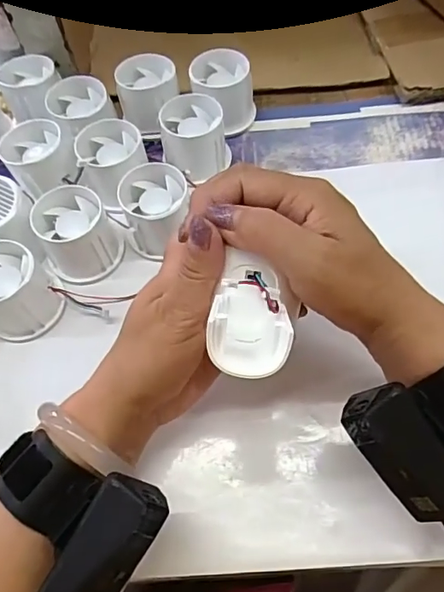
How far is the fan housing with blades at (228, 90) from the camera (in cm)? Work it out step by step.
Opposite edges: (226, 48), (226, 136)
Physical size ≈ 7.7 cm
Apparent size = 136 - 48 = 88 px
Focal length ≈ 490 px
Distance = focal length · physical size / apparent size = 490 · 7.7 / 88 = 42.9 cm
